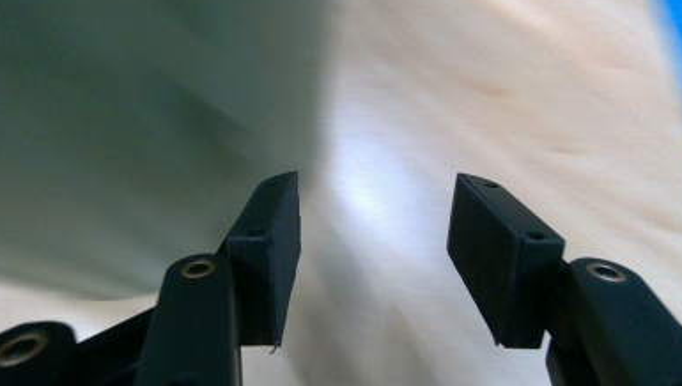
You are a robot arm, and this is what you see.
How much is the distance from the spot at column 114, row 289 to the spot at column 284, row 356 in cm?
Approx. 6.8 cm
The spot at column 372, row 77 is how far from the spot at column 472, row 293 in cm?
Approx. 13.3 cm
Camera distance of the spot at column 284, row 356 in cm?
Approx. 13.2 cm
